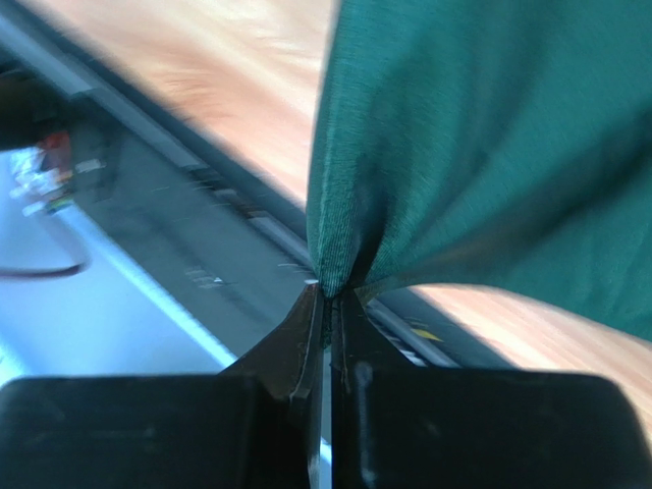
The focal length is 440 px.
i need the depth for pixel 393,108 about 199mm
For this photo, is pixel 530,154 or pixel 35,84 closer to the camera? pixel 530,154
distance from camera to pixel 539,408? about 32mm
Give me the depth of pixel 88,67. about 350mm
